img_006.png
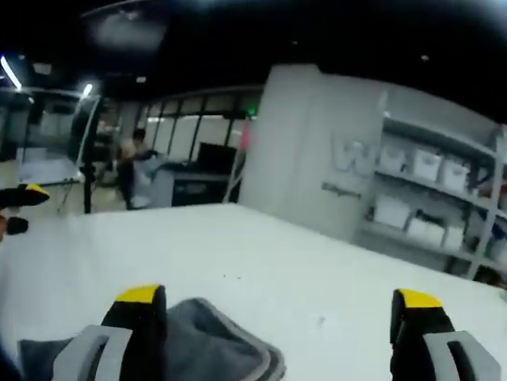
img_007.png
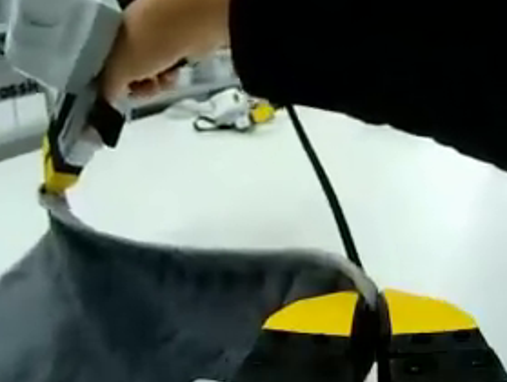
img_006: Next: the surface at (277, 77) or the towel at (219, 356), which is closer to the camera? towel at (219, 356)
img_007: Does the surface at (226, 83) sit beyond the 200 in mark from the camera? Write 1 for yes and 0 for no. 0
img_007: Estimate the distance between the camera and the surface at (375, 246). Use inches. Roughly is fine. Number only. 13
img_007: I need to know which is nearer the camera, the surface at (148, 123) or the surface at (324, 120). surface at (324, 120)
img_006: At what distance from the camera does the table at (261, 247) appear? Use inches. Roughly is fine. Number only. 24
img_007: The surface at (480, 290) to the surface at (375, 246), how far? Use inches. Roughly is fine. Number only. 4
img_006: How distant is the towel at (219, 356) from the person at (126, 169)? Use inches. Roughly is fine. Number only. 121
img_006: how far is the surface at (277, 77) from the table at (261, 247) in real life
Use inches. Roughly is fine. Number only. 111
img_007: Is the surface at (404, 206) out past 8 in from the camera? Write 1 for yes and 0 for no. 1
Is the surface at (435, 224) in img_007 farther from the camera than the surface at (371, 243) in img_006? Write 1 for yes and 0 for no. 0
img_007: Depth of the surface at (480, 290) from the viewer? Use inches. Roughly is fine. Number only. 9
